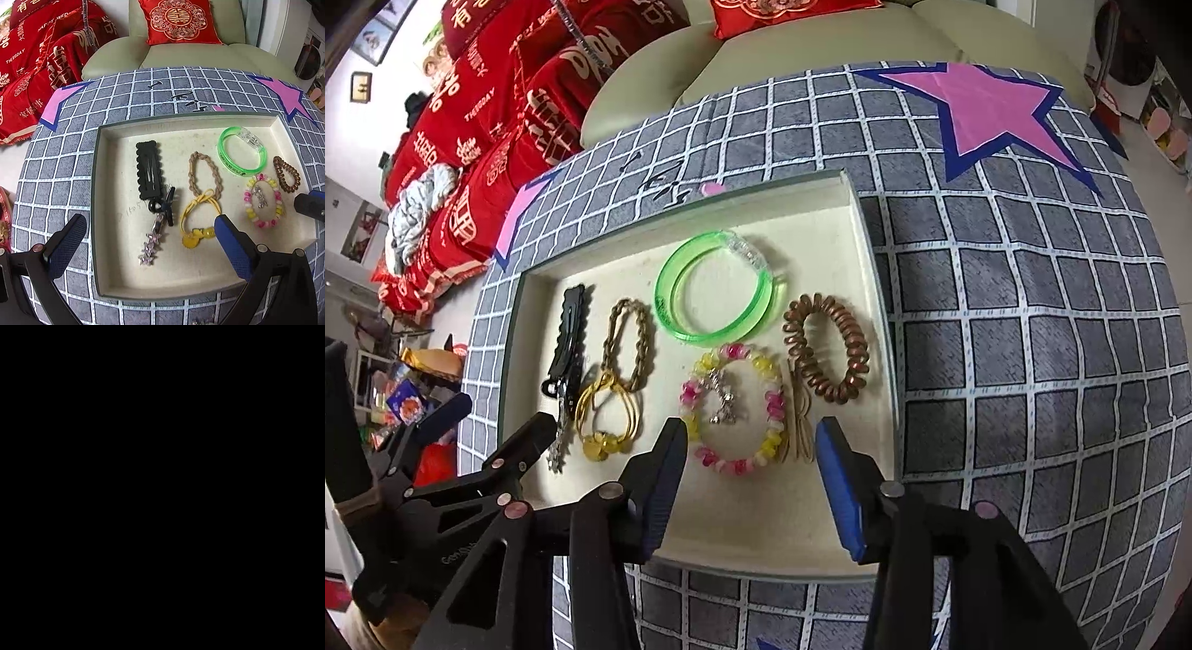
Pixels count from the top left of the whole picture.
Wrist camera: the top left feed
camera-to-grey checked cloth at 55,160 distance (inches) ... 8.4
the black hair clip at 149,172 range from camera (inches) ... 7.3
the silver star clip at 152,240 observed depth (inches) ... 6.0
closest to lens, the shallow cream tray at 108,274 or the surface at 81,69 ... shallow cream tray at 108,274
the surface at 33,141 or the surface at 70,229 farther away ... surface at 33,141
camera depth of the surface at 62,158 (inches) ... 8.4
